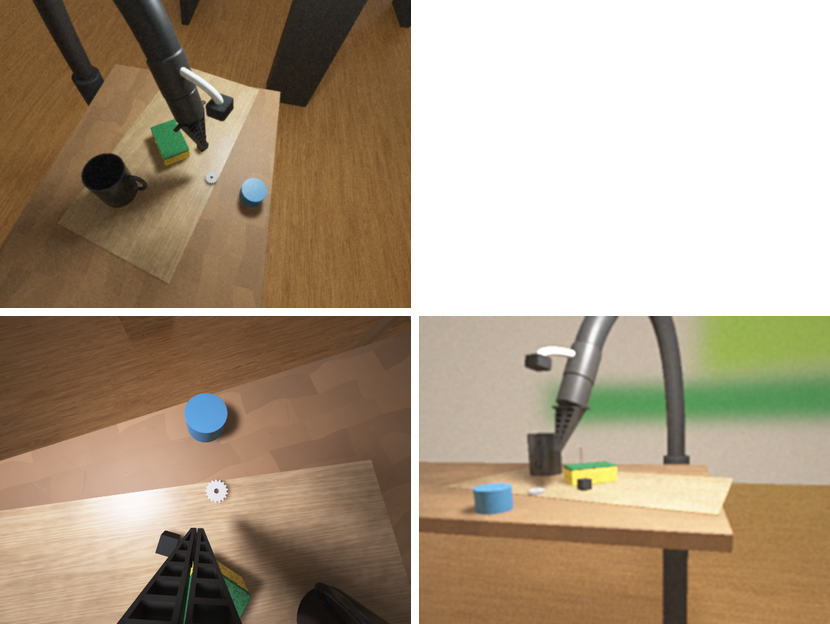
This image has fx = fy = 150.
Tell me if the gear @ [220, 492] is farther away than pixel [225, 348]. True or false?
False
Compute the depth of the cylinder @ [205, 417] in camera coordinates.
Approx. 212 mm
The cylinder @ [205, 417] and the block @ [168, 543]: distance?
Approx. 175 mm
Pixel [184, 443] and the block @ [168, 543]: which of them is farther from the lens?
Pixel [184, 443]
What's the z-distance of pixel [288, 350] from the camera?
Approx. 1359 mm
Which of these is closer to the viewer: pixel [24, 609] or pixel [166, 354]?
Pixel [24, 609]
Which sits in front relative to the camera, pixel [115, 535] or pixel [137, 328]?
Pixel [115, 535]
